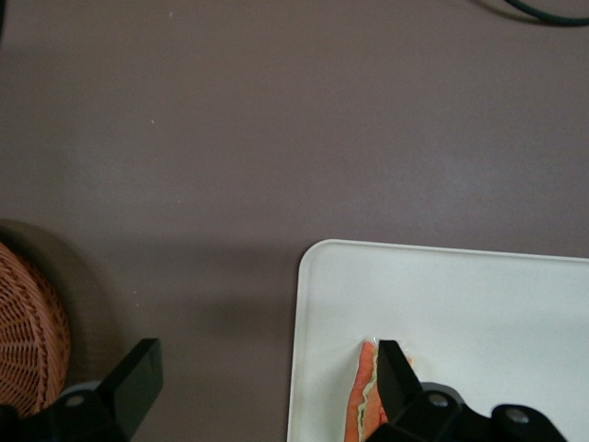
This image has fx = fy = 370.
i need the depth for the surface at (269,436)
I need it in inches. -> 15.2 in
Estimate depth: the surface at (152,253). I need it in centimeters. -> 39.6 cm
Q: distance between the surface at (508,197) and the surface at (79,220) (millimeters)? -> 449 mm
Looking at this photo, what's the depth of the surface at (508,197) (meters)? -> 0.355 m
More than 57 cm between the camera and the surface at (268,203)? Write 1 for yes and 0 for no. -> 0
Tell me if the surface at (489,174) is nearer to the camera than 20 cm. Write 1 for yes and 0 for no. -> 0
